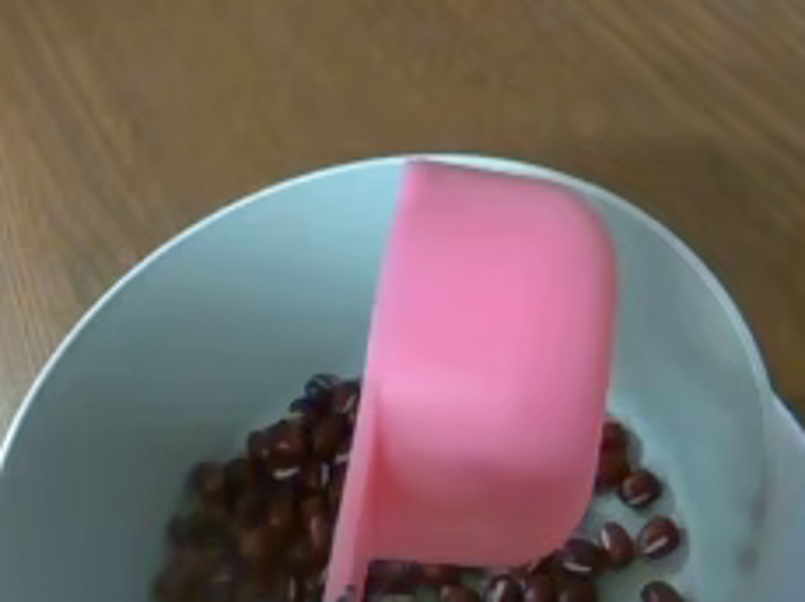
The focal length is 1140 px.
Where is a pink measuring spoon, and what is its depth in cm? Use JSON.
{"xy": [495, 285], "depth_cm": 11.9}
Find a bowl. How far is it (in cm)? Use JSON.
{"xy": [239, 309], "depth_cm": 21.3}
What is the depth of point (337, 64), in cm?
36.6
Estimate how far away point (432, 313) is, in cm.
11.8
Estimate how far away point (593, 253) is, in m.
0.122
